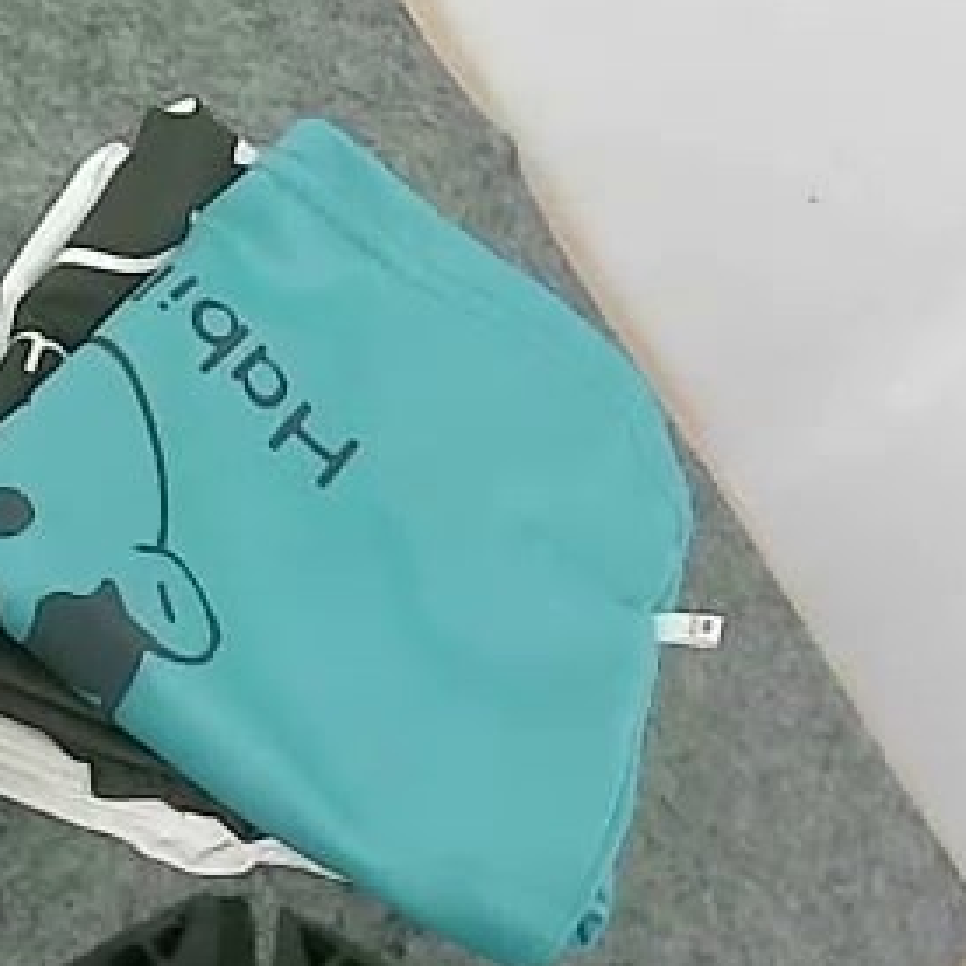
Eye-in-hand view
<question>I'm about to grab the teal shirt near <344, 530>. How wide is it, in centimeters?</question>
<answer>14.0 cm</answer>
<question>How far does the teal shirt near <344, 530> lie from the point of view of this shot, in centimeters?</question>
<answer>32.2 cm</answer>
